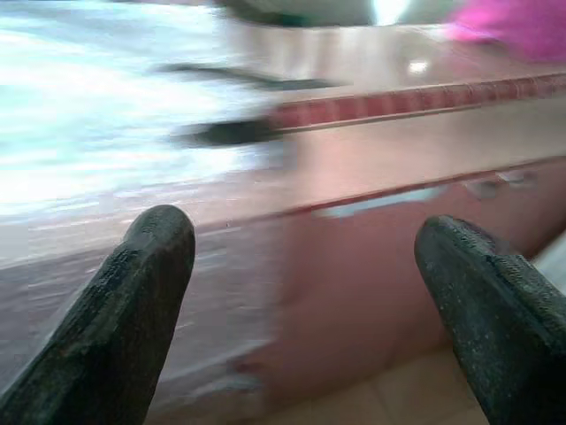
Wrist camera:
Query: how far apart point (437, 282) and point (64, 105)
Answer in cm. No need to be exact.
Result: Roughly 18 centimeters in a straight line.
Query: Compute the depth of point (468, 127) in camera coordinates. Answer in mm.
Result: About 271 millimeters.
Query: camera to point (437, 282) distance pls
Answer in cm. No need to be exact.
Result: Close to 9 centimeters.
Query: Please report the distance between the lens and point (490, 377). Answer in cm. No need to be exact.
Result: 7 centimeters from the camera.
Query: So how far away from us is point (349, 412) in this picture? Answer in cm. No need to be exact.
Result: It's roughly 81 centimeters from the lens.
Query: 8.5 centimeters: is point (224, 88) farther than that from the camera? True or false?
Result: true
